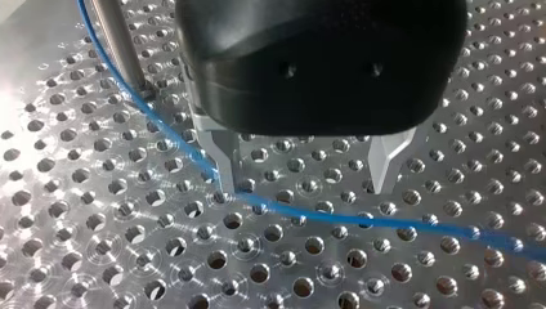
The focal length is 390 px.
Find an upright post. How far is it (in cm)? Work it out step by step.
Location: (119, 44)
Endpoints: (110, 48), (130, 41)
Apparent size = sqrt((130 - 110)^2 + (48 - 41)^2) = 21 px
Physical size ≈ 1.0 cm
Distance from the camera = focal length * physical size / apparent size = 390 * 1.0 / 21 = 18.6 cm
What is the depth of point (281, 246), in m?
0.181
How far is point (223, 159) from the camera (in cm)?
15.1
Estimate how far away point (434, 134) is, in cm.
22.0
